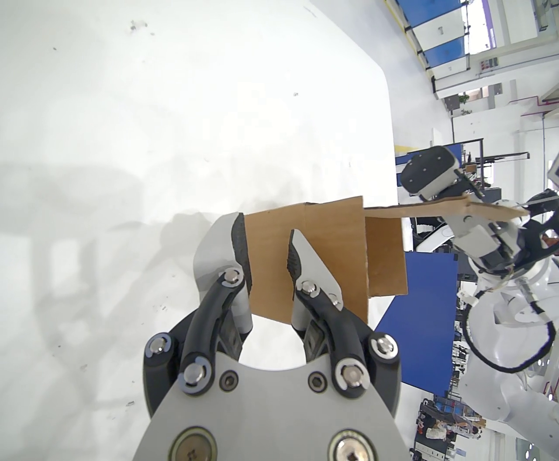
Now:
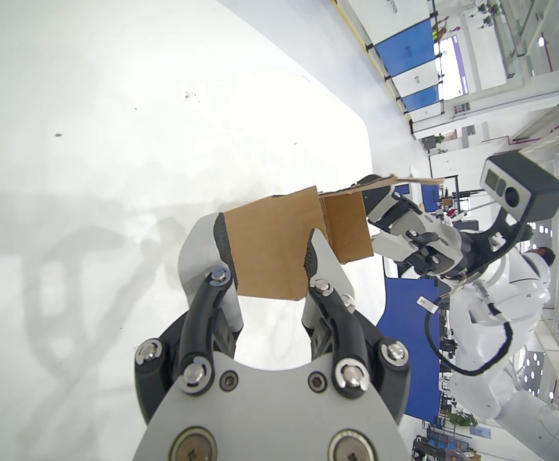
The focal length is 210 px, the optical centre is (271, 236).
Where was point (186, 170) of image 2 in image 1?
[139, 132]
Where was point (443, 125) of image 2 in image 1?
[468, 83]
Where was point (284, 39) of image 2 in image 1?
out of view
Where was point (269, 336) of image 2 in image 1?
[267, 332]
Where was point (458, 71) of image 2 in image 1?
[485, 22]
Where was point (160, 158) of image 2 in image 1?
[98, 116]
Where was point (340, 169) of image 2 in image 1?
[355, 130]
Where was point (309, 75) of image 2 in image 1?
[315, 8]
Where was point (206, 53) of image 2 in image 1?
out of view
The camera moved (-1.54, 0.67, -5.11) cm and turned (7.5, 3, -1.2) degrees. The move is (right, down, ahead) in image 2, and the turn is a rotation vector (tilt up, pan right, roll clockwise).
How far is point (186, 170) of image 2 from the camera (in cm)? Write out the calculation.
Same point in image 1: (139, 132)
Lens distortion: too large to triangulate
Depth ≈ 18.7 cm
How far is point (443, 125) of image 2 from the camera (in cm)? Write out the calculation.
Same point in image 1: (468, 83)
Lens distortion: too large to triangulate
Depth ≈ 501.0 cm
